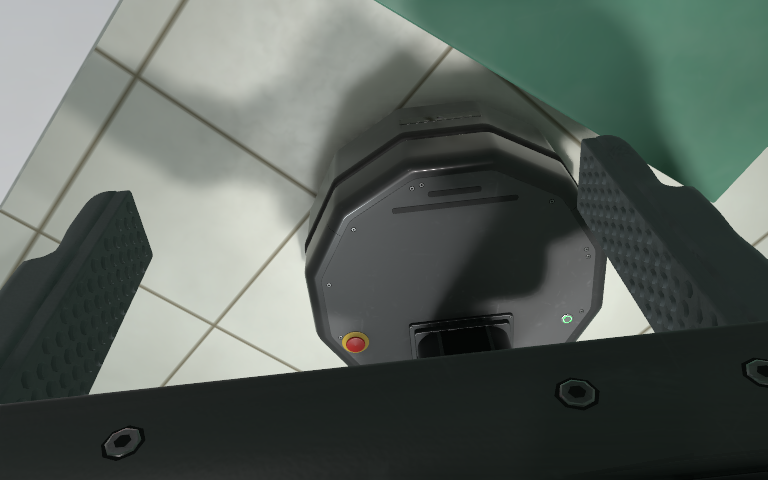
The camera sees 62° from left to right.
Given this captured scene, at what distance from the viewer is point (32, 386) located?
4.24 inches

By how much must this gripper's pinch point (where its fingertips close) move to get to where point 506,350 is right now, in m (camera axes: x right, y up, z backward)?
(0.021, -0.024, 0.086)

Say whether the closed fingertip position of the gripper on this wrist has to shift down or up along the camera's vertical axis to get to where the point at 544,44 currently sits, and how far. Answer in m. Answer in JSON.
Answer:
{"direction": "up", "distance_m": 0.118}

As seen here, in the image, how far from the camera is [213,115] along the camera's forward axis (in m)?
1.169

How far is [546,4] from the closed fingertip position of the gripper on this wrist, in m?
0.303

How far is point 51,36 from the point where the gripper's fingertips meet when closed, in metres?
0.320

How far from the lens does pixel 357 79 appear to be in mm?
1148

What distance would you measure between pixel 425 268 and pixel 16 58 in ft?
2.426

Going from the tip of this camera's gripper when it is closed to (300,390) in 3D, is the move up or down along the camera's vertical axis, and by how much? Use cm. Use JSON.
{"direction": "down", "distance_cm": 2.8}

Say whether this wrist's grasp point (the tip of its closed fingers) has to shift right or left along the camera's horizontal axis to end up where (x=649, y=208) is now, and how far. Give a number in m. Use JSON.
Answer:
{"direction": "right", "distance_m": 0.058}

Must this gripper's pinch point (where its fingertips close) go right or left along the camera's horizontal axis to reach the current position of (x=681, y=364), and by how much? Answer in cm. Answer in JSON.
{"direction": "right", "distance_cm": 4.0}

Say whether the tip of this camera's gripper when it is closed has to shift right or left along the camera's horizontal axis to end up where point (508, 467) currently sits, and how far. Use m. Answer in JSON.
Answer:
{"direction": "right", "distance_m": 0.018}

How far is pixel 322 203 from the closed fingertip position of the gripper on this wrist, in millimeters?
947

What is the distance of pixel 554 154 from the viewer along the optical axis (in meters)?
1.064

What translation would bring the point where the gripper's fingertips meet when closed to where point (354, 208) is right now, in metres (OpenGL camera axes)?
(-0.039, 0.038, -0.830)

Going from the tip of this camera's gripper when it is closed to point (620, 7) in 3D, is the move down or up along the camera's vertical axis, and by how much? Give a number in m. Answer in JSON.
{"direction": "up", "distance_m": 0.139}

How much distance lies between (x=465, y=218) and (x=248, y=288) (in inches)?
22.56

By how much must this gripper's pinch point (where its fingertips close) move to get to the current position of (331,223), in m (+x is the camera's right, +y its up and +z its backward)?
(-0.076, 0.015, -0.848)

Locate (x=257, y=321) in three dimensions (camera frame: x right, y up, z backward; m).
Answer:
(-0.280, -0.181, -1.425)
